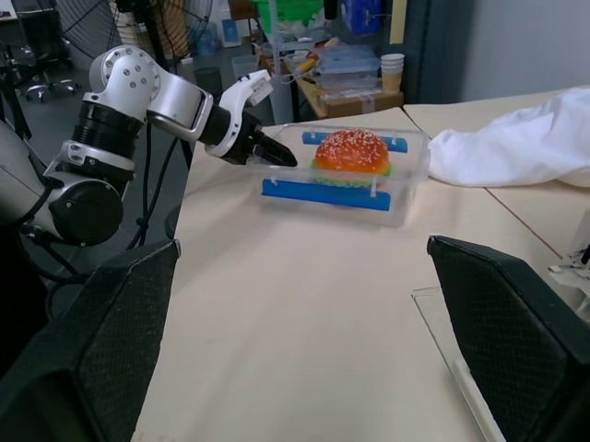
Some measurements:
Query: How much distance separates the camera from pixel [198, 119]?
Result: 39.7 centimetres
Query: Tell me if pixel [206, 148] is nearer to the camera than 20 centimetres. Reply YES or NO.
Result: NO
Query: Distance of pixel [457, 327] from the lens?
Result: 8.8 centimetres
